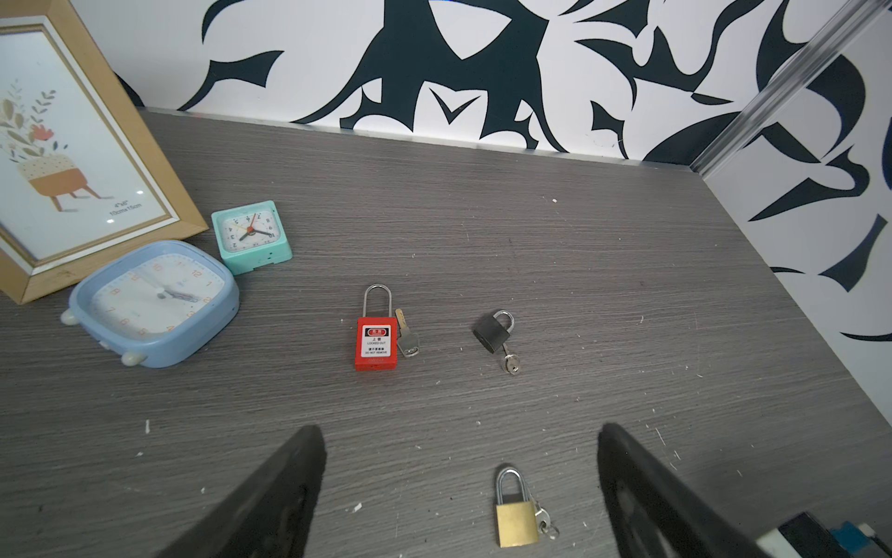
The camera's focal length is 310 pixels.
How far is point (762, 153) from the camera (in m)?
0.62
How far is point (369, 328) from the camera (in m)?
0.31
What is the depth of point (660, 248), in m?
0.52
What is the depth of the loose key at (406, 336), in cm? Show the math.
Physical size: about 5.1 cm
Endpoints: (399, 308), (411, 356)
Size in the image = sqrt((411 - 399)^2 + (356 - 308)^2) = 49 px
Distance = focal length * physical size / size in the image = 310 * 5.1 / 49 = 32.3 cm
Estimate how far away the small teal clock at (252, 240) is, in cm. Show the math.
Physical size: about 6.5 cm
Endpoints: (242, 206), (260, 266)
Size in the image = sqrt((260 - 242)^2 + (266 - 206)^2) = 63 px
Distance = focal length * physical size / size in the image = 310 * 6.5 / 63 = 32.0 cm
